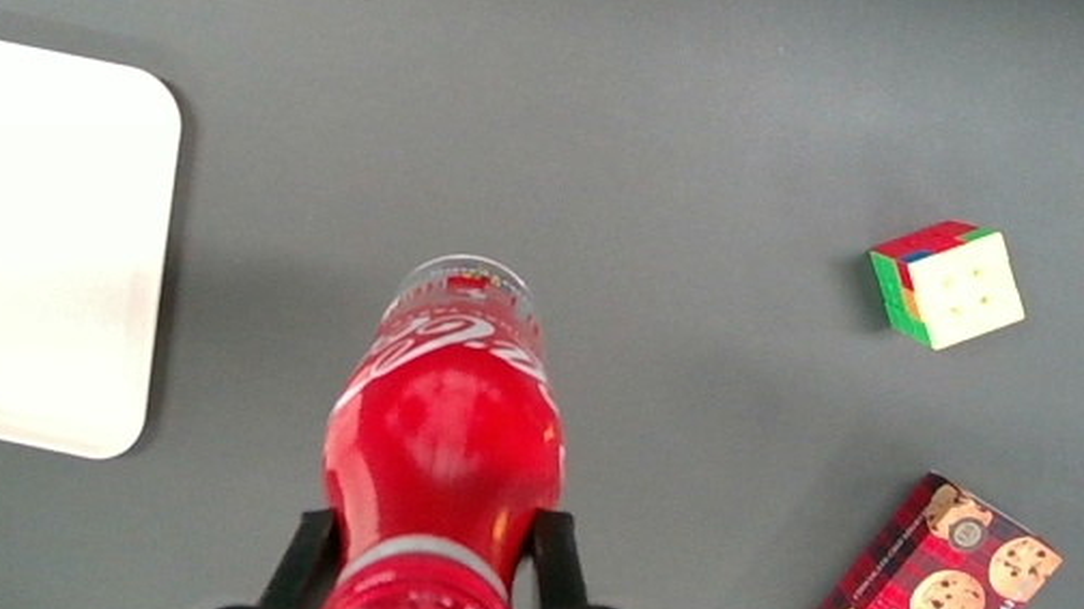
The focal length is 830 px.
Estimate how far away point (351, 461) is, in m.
0.16
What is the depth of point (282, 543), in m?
0.59
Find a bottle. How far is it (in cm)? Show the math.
Location: (446, 427)
Opposite edges: (338, 515), (526, 532)
Size in pixels = sqrt((526 - 338)**2 + (532 - 515)**2) = 189 px
Real size ~ 3.3 cm
Depth = focal length * real size / size in pixels = 830 * 3.3 / 189 = 14.5 cm
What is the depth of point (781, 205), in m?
0.54
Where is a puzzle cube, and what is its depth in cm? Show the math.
Location: (947, 280)
Opposite edges: (929, 228), (966, 339)
Size in pixels = sqrt((966 - 929)**2 + (339 - 228)**2) = 117 px
Real size ~ 7.2 cm
Depth = focal length * real size / size in pixels = 830 * 7.2 / 117 = 51.1 cm
